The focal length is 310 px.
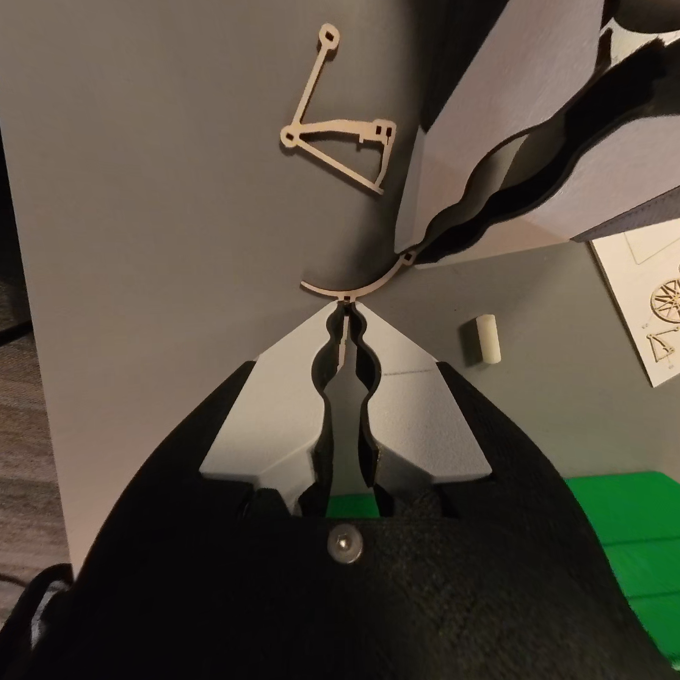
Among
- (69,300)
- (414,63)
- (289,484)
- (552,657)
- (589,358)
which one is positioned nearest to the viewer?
(552,657)

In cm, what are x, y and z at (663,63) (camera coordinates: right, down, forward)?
(7.9, -6.7, 7.0)

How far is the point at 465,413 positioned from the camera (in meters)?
0.08

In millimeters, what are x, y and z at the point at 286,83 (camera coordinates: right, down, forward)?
(-22, -105, 123)

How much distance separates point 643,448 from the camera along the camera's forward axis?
214 mm

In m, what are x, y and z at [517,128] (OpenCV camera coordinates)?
(0.047, -0.056, 0.078)

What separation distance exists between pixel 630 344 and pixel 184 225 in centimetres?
25.7

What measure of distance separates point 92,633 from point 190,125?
0.514 feet

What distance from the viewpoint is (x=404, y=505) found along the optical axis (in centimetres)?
7.5

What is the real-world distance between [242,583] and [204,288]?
5.32 inches

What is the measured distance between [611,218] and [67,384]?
251 mm

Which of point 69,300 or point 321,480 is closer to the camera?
point 69,300

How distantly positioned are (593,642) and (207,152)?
0.18 meters

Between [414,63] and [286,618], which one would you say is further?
[414,63]

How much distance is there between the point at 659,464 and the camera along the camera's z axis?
22.1cm

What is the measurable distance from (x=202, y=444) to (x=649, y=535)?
0.822 ft

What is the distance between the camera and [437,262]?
0.436 ft

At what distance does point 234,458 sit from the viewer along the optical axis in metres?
0.07

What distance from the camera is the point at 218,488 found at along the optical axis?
6.4 centimetres

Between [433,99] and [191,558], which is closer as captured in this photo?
[191,558]

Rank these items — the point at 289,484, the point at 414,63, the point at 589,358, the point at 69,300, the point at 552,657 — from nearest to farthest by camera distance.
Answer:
the point at 552,657
the point at 289,484
the point at 414,63
the point at 69,300
the point at 589,358

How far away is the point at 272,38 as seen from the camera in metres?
0.12

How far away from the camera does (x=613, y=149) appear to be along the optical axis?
0.242ft
